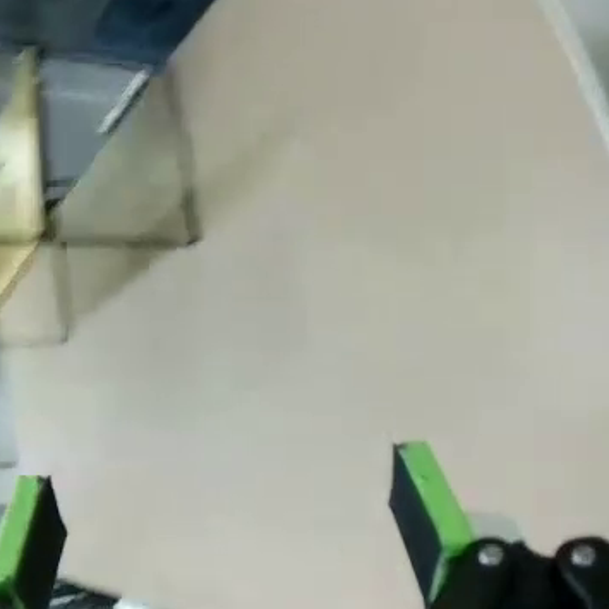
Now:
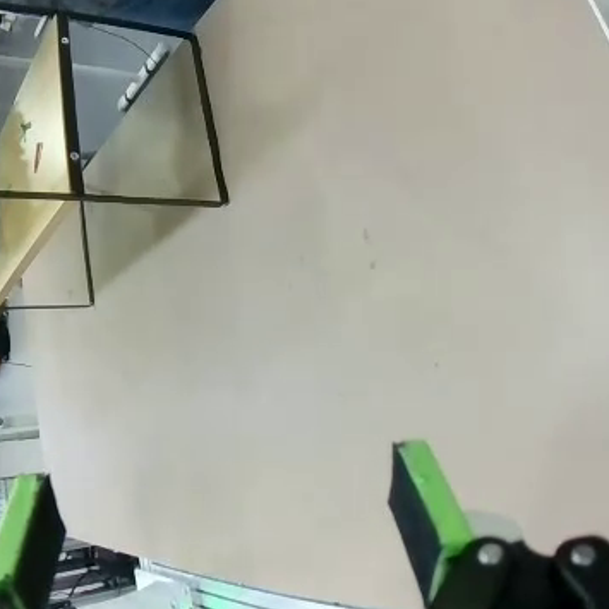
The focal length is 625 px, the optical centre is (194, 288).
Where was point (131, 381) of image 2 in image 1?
[109, 417]
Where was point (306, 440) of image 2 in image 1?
[282, 479]
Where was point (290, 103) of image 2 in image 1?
[261, 141]
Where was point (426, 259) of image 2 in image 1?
[398, 301]
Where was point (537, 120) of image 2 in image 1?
[509, 160]
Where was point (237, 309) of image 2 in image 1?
[212, 348]
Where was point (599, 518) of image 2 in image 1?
hidden
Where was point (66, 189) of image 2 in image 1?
[36, 232]
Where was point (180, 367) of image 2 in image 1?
[158, 405]
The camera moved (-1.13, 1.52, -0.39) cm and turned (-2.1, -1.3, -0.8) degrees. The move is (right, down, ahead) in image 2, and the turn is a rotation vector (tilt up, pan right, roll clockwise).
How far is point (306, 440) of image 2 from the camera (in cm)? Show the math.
Same point in image 1: (282, 479)
Lens distortion: too large to triangulate
Estimated depth ≈ 51.5 cm
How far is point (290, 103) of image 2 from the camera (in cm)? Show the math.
Same point in image 1: (261, 141)
Lens distortion: too large to triangulate
Estimated depth ≈ 51.2 cm
